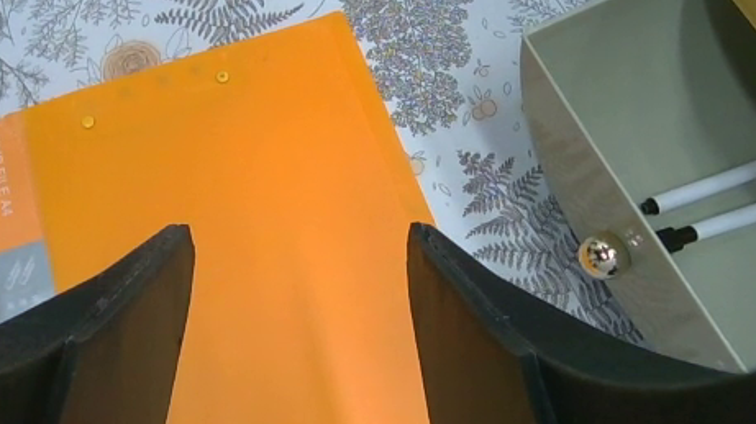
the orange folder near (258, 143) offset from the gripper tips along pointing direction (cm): 17.4
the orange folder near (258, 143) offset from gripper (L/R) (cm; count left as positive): +2.7
